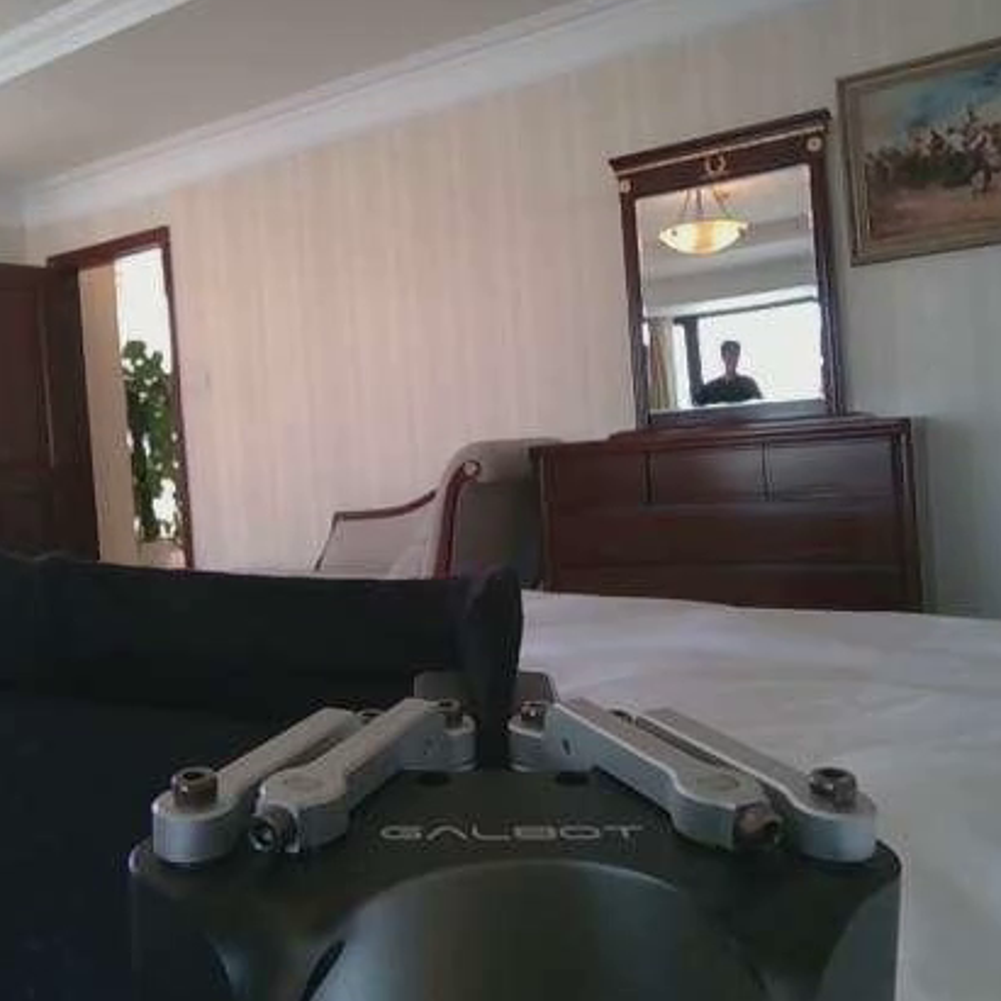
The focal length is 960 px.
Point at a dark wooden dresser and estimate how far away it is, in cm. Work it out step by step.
Position in the image: (748, 512)
Opposite edges: (541, 513), (914, 513)
Apparent span = 914 − 541 = 373 px
Physical span ≈ 111.4 cm
Distance = focal length × physical span / apparent span = 960 × 111.4 / 373 = 286.7 cm
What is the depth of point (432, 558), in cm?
309.4
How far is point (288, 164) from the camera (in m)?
4.29
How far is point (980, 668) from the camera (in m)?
0.96
